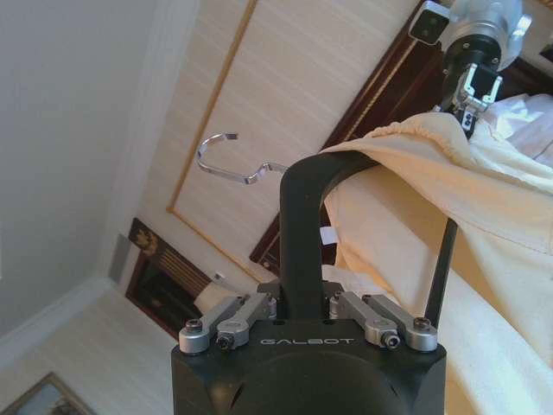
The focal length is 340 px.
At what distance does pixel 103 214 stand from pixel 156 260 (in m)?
0.644

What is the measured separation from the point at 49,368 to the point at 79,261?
98.0 cm

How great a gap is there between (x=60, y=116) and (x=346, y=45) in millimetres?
1700

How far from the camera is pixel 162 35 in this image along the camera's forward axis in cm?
221.6

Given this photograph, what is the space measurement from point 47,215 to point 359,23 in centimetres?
244.6

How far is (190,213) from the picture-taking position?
279.9 centimetres

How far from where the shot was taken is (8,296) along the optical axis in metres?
2.712

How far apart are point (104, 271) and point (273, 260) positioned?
2.297 meters

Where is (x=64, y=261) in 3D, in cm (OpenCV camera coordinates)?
(-194.2, 44.9, 307.4)

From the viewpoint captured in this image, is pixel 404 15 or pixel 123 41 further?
pixel 123 41

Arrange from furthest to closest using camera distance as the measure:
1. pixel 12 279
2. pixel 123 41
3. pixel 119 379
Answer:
pixel 119 379 → pixel 12 279 → pixel 123 41

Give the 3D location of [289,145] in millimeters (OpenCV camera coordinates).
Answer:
(70, -423, 2171)

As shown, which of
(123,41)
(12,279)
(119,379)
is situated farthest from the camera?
(119,379)

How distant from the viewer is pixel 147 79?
94.59 inches

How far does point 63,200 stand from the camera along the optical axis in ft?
8.271

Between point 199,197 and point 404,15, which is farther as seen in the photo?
point 199,197

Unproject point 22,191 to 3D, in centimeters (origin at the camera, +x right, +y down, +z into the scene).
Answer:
(-160.8, -13.0, 212.1)

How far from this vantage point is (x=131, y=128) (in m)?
2.640

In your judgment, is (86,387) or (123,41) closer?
(123,41)

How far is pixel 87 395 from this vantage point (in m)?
3.062

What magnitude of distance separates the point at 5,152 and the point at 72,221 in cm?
104.2

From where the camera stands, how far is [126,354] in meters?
3.444

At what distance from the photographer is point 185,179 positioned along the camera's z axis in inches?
105.12
